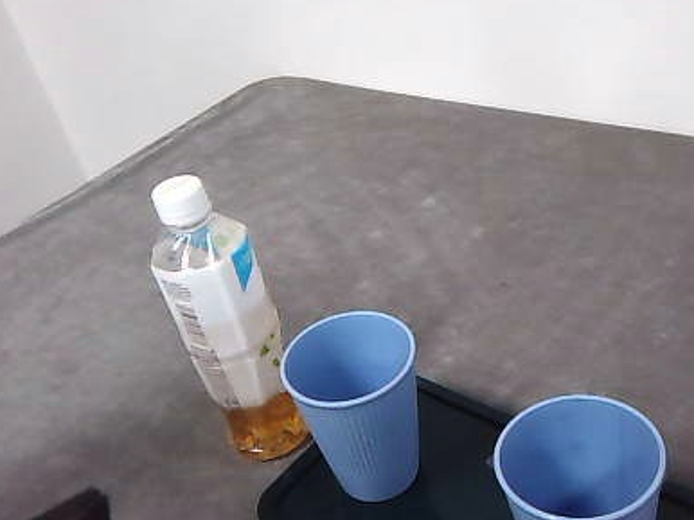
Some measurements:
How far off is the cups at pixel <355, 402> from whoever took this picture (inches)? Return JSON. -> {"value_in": 18}
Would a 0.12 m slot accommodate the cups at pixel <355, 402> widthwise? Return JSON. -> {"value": true}
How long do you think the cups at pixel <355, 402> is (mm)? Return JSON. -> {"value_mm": 123}
